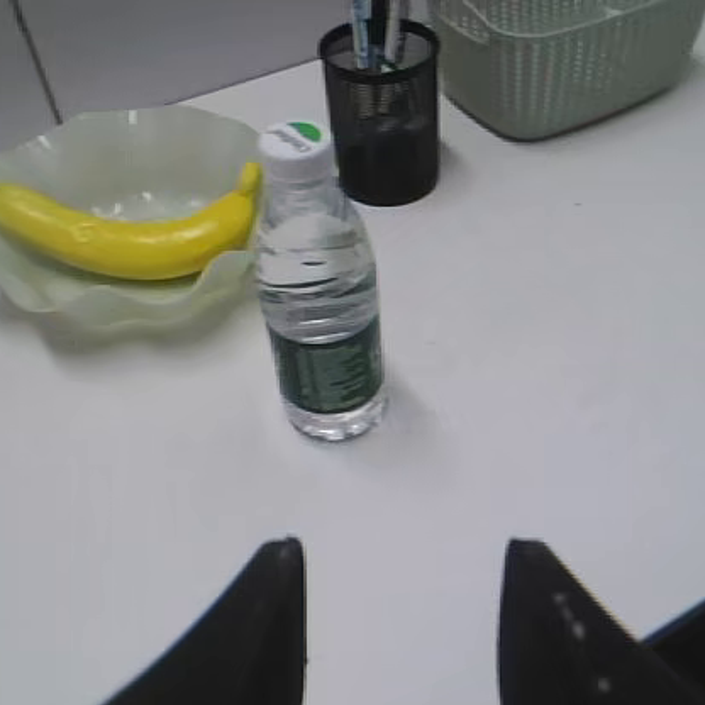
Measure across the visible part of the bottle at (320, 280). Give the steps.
Real span ≈ 5.3 cm
Edges: (258, 285), (374, 276)
Apparent span = √((374 − 258)² + (285 − 276)²) = 116 px
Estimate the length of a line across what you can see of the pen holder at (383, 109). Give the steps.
Real span ≈ 11.1 cm
Edges: (378, 39), (378, 204)
Apparent span = 204 − 39 = 165 px
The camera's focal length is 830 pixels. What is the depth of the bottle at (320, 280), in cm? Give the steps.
Depth = focal length × real span ÷ apparent span = 830 × 5.3 ÷ 116 = 37.9 cm
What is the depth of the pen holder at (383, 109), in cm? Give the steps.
Depth = focal length × real span ÷ apparent span = 830 × 11.1 ÷ 165 = 55.8 cm
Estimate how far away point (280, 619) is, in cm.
9.7
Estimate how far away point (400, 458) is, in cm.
44.2
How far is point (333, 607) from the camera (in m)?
0.39
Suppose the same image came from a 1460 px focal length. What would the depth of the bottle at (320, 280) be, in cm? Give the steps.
Depth = focal length × real span ÷ apparent span = 1460 × 5.3 ÷ 116 = 66.7 cm
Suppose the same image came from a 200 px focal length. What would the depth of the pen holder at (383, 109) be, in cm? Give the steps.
Depth = focal length × real span ÷ apparent span = 200 × 11.1 ÷ 165 = 13.5 cm
